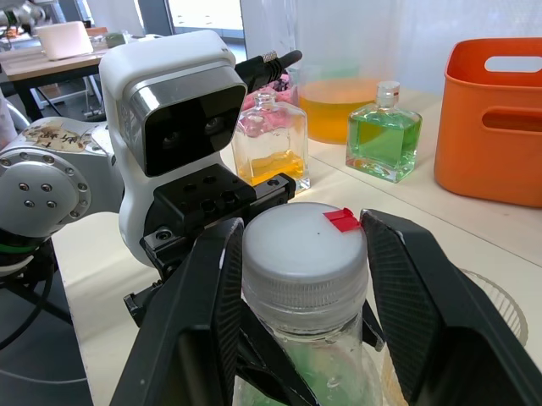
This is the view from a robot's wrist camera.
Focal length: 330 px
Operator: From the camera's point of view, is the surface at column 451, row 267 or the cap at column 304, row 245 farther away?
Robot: cap at column 304, row 245
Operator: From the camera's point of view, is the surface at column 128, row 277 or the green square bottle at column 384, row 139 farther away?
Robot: green square bottle at column 384, row 139
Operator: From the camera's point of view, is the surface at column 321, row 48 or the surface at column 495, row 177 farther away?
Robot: surface at column 321, row 48
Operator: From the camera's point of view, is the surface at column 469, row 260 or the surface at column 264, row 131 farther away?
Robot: surface at column 264, row 131
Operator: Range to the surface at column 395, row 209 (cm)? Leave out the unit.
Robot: 41.0
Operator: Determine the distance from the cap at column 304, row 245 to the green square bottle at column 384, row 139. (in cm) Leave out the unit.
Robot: 38.6
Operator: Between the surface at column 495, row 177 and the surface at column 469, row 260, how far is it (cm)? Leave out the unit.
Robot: 11.5
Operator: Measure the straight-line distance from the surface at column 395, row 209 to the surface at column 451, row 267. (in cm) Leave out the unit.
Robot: 36.7
